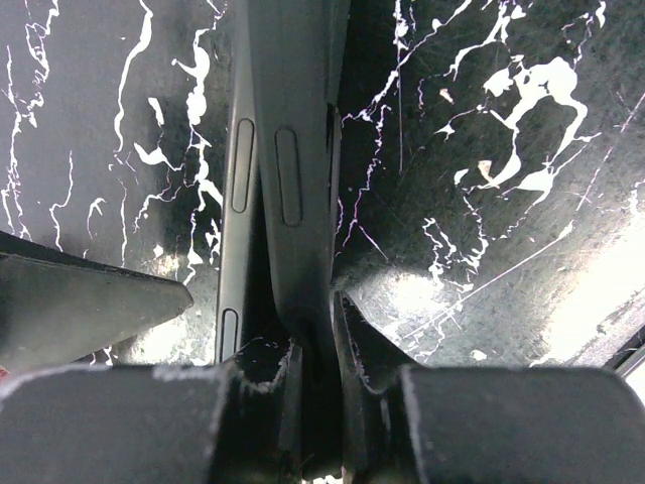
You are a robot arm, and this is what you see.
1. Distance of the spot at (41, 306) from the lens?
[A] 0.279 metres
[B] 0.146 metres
B
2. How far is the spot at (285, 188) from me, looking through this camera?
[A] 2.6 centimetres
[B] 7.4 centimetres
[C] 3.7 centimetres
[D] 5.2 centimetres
B
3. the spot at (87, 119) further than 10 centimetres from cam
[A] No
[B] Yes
B
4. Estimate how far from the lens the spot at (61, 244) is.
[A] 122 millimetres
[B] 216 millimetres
B
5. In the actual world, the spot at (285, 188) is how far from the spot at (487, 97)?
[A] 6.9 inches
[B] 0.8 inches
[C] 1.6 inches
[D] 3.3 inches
D
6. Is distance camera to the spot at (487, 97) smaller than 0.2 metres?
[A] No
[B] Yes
B
